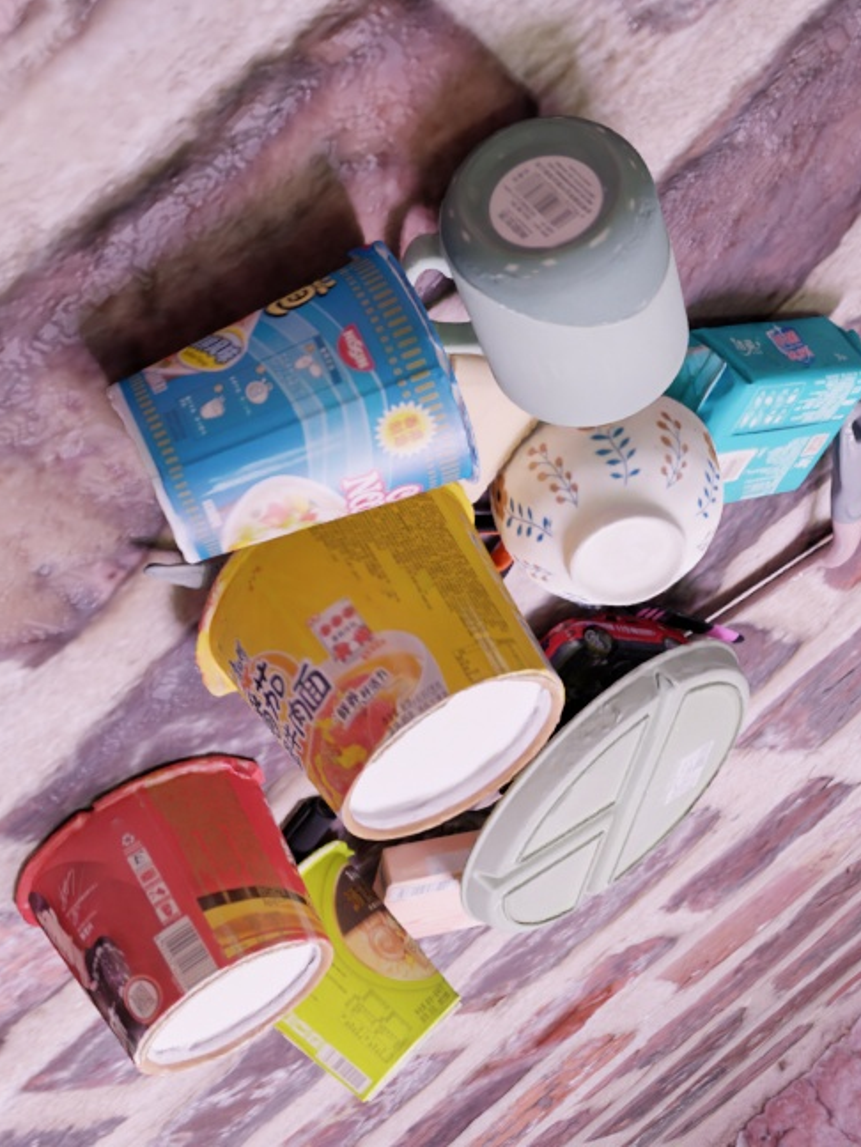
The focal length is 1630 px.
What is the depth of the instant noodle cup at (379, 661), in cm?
70.6
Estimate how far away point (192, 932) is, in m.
0.771
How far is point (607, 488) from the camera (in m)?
0.740
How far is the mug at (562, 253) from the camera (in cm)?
63.0
